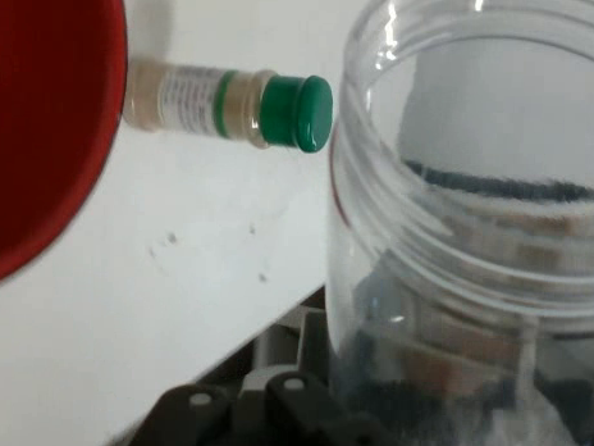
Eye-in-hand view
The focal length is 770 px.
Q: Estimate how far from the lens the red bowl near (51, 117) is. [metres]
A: Depth: 0.291 metres.
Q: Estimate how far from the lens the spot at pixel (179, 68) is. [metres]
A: Depth: 0.380 metres.
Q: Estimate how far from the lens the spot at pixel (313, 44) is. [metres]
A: Depth: 0.573 metres.
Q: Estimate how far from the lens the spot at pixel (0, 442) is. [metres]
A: Depth: 0.356 metres.
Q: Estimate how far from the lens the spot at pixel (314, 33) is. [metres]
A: Depth: 0.573 metres.
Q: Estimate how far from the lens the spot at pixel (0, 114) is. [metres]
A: Depth: 0.291 metres.
